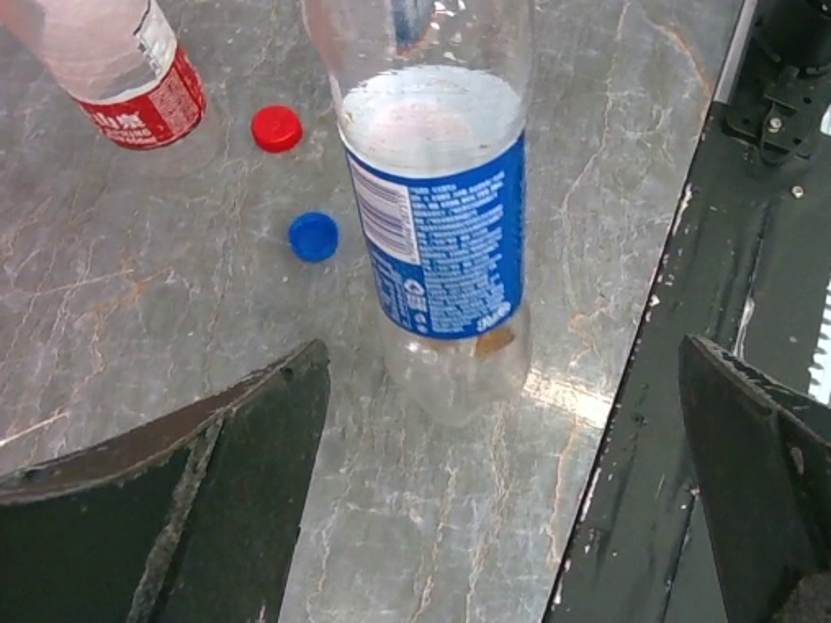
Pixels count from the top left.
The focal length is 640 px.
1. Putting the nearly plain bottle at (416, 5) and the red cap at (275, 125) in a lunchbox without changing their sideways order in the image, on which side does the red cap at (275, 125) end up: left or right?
Left.
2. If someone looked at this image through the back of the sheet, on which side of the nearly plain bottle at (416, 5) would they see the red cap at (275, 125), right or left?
Right.
